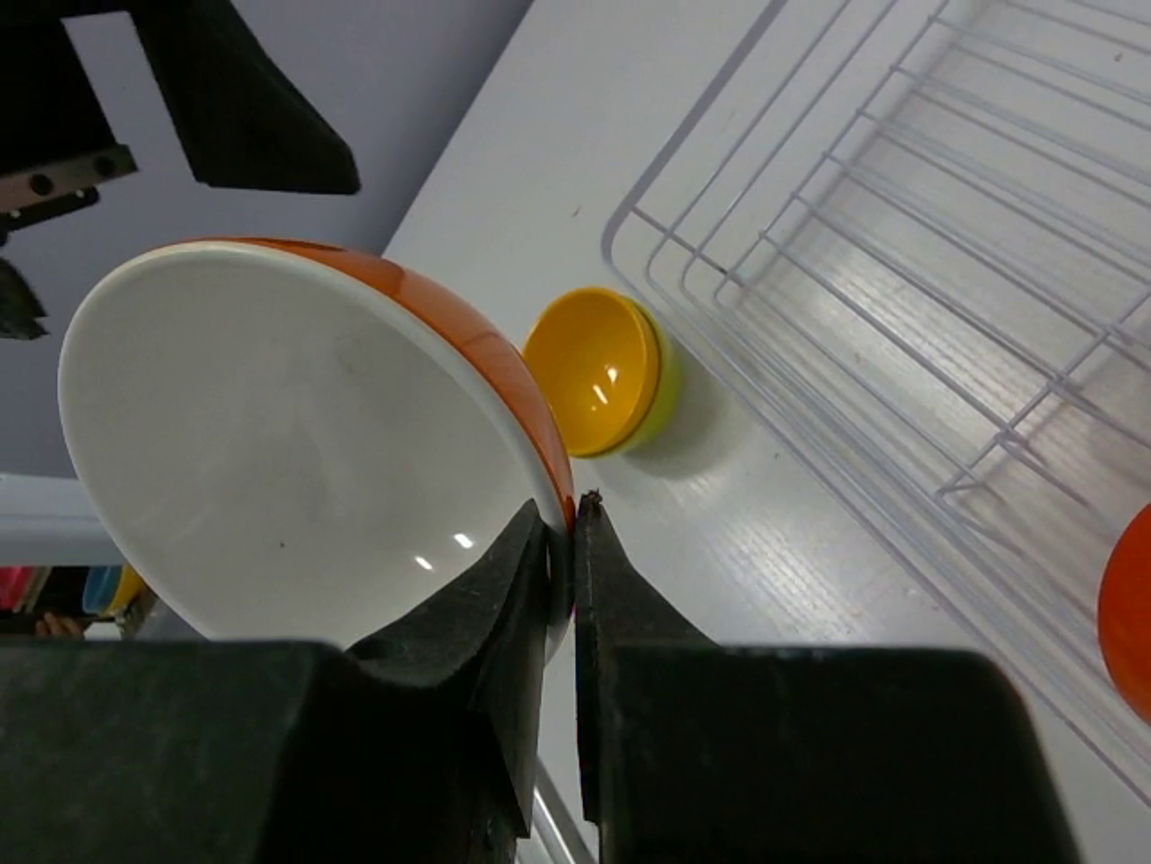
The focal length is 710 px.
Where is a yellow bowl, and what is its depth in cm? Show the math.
Location: (603, 369)
Endpoints: (567, 292), (637, 442)
Size in pixels = √((637 − 567)² + (442 − 292)²) = 166 px
Physical size ≈ 11.5 cm
Distance = focal length × physical size ÷ size in pixels = 710 × 11.5 ÷ 166 = 49.2 cm
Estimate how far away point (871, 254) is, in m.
0.420
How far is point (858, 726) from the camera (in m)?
0.032
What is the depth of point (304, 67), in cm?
65.7
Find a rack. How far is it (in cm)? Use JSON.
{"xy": [900, 270], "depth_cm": 40.6}
